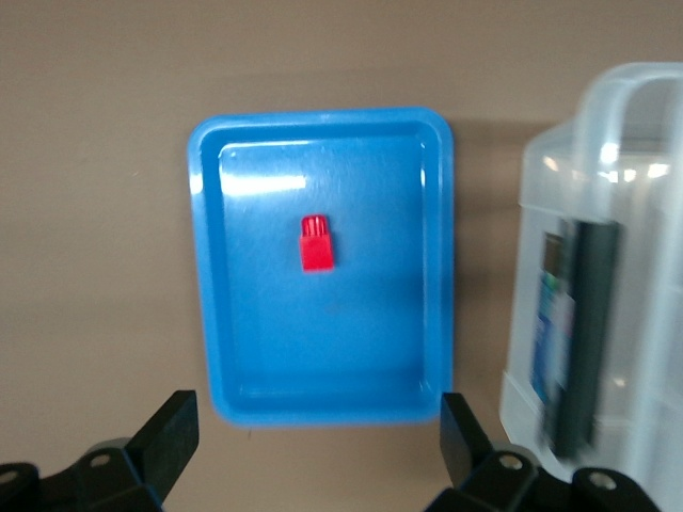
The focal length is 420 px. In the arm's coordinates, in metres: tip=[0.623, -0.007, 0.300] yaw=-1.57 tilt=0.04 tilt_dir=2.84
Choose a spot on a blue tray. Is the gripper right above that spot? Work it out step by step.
Blue tray: pixel (345, 346)
Going straight down, the gripper lands at: (339, 282)
Error right in the picture ≈ 0.005 m
Error up in the picture ≈ -0.075 m
Picture right, in the arm's axes = (cos(yaw), sin(yaw)) = (cos(-1.57), sin(-1.57)) = (0.001, -1.000)
Picture up, in the arm's axes = (-sin(yaw), cos(yaw)) = (1.000, 0.001)
Move = error right × picture right + error up × picture up = 0.005 × (0.001, -1.000) + (-0.075) × (1.000, 0.001) = (-0.075, -0.005) m
Goal = tip + move = (0.623, -0.007) + (-0.075, -0.005) = (0.548, -0.012) m
Length of the move = √((-0.075)² + (-0.005)²) = 0.075 m
Lined up (within 0.02 m)? 0.075 ≥ 0.02, so no
